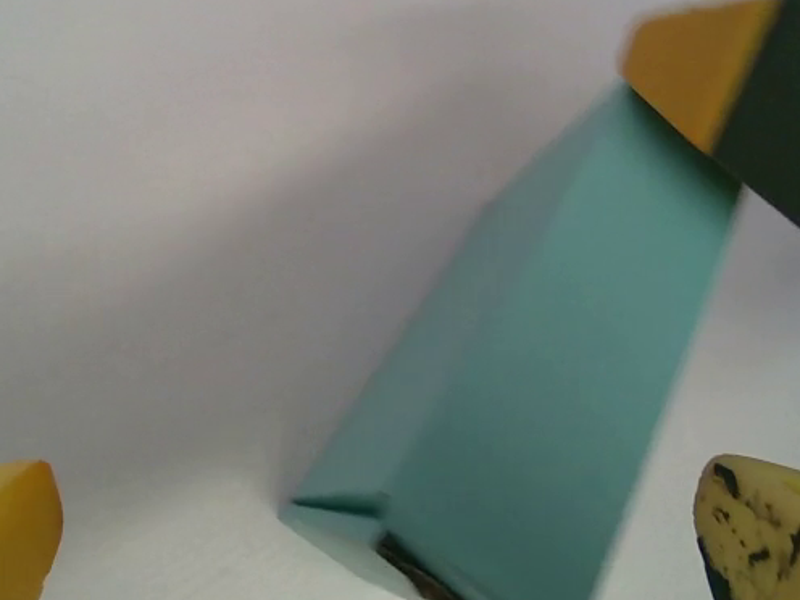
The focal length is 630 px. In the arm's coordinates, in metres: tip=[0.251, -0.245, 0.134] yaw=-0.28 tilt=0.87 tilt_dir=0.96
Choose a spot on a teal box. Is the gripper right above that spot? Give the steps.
Teal box: at (468, 489)
Spot straight below the gripper: (240, 489)
Gap right in the image: about 0.025 m
Gap up in the image: about 0.001 m
Image right, in the arm's axes = (cos(yaw), sin(yaw)) = (cos(-0.28), sin(-0.28)) = (0.961, -0.276)
Image up, in the arm's axes = (-sin(yaw), cos(yaw)) = (0.276, 0.961)
Move = gap right * image right + gap up * image up = 0.025 * (0.961, -0.276) + 0.001 * (0.276, 0.961) = (0.024, -0.006) m
New position = tip + move = (0.251, -0.245) + (0.024, -0.006) = (0.275, -0.251) m
Length of the move = sqrt(0.024^2 + (-0.006)^2) = 0.025 m
Lined up (within 0.02 m)? 0.025 >= 0.02, so no
